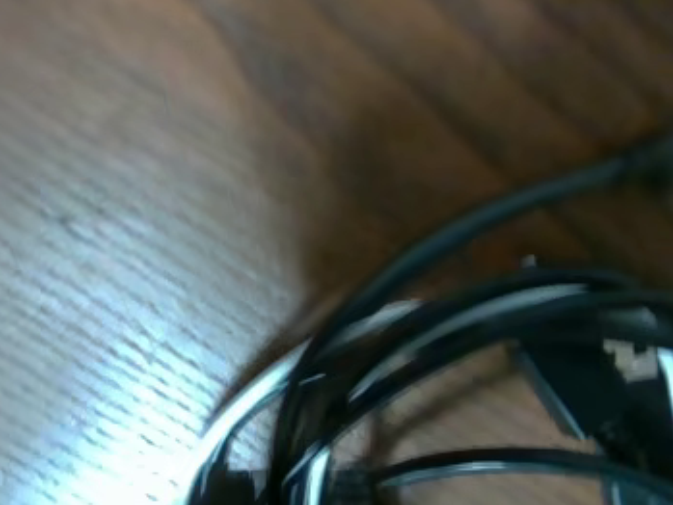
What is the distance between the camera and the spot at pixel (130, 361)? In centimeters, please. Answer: Maybe 12.9 cm.
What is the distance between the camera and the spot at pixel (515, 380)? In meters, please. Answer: Approximately 0.130 m.
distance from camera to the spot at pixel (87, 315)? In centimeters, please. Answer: Maybe 12.6 cm.
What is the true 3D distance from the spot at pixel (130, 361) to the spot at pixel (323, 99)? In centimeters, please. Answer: About 6.6 cm apart.
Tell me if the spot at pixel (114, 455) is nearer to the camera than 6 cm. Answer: No.
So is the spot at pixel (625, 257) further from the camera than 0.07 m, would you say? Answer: Yes.
